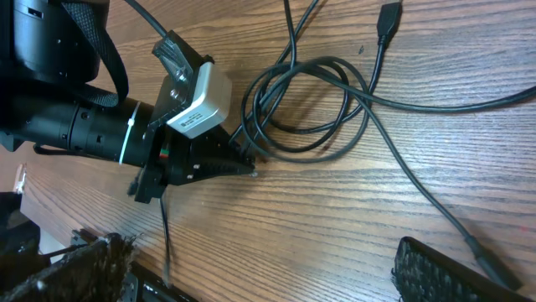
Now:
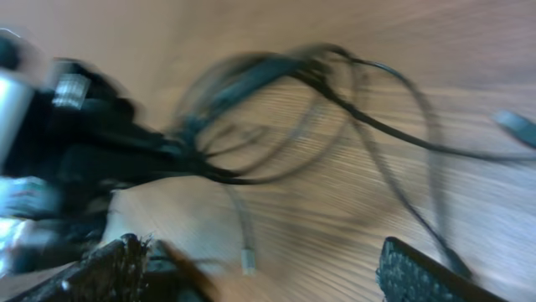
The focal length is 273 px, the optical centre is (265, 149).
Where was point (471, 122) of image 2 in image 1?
[349, 26]
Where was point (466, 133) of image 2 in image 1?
[346, 38]
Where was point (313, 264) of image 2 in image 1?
[234, 205]
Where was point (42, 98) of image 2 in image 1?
moved
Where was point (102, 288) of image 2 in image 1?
on the gripper
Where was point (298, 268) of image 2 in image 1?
[221, 214]
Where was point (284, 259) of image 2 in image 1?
[206, 209]
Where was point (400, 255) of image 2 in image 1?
on the gripper
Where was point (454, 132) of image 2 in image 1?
[336, 40]
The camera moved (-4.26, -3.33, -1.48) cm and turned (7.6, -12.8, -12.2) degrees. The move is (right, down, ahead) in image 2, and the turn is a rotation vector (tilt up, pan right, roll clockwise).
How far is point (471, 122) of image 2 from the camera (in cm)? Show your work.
In image 1: (349, 26)
Lens distortion: small
Corrected for the turn = (349, 26) rotated by (-7.6, 12.8, 12.2) degrees = (438, 84)
Disparity in y = 84 - 122 = -38 px
Pixels from centre = 84 - 149 = -65 px
Depth = (focal length · move down - pixels from centre · move ahead) / disparity = (273 · (-3.33) - (-65) · (-1.48)) / (-38) = (-909.09 - 96.2) / (-38) = -1005.29 / (-38) = 26.5 cm
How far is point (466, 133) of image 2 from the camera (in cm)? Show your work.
In image 1: (346, 38)
Lens distortion: small
Corrected for the turn = (346, 38) rotated by (-7.6, 12.8, 12.2) degrees = (433, 96)
Disparity in y = 96 - 133 = -37 px
Pixels from centre = 96 - 149 = -53 px
Depth = (focal length · move down - pixels from centre · move ahead) / disparity = (273 · (-3.33) - (-53) · (-1.48)) / (-37) = (-909.09 - 78.44) / (-37) = -987.53 / (-37) = 26.7 cm
